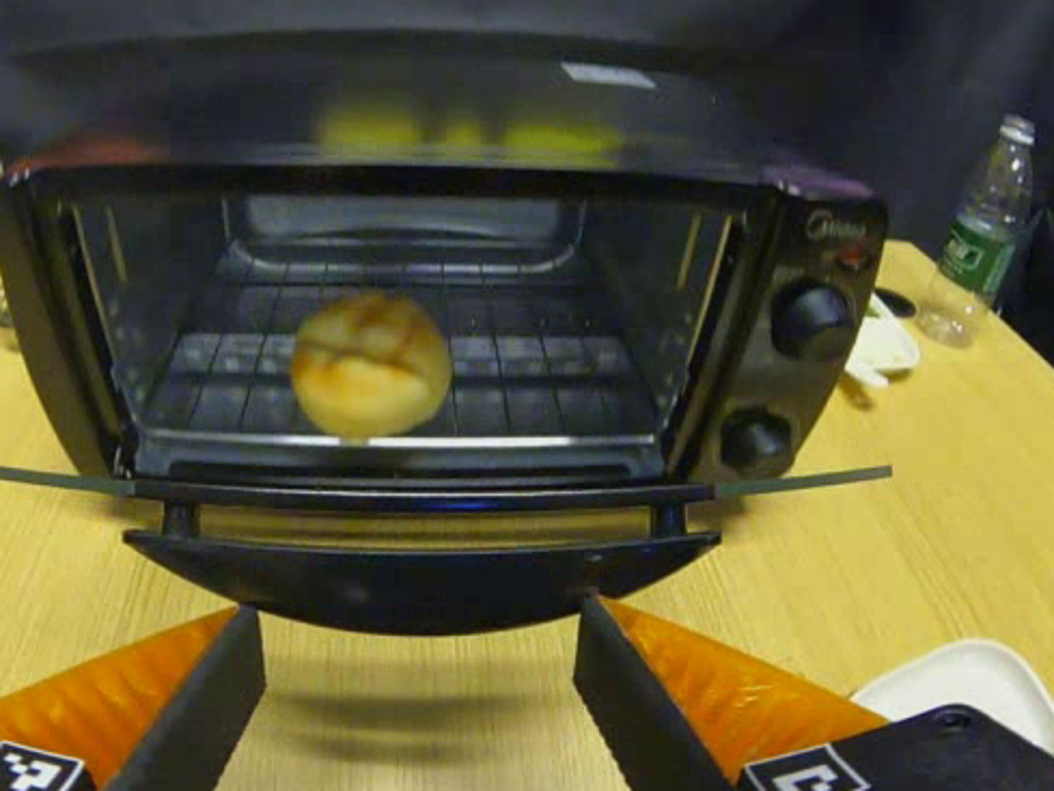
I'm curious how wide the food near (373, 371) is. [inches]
2.5 in

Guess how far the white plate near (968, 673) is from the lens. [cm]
19.9 cm

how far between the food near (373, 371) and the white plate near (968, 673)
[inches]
12.2 in

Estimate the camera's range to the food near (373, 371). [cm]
26.4 cm

